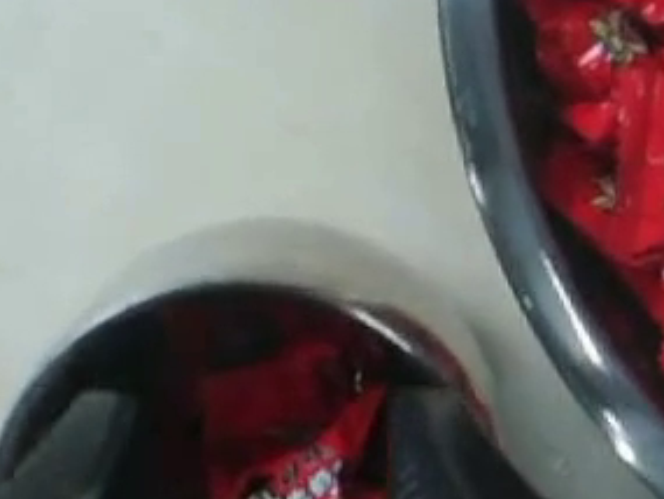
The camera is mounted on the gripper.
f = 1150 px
Find the distance between the bowl at (474, 8) and the spot at (292, 409). Report lengths in m.
=> 0.071 m.
Estimate, in the real 3D scene, the distance from the spot at (306, 465) to the spot at (269, 229). Report lengths in m.
=> 0.045 m.
What distance separates the bowl at (474, 8) from the camera? Report lengths in m.
=> 0.175 m.
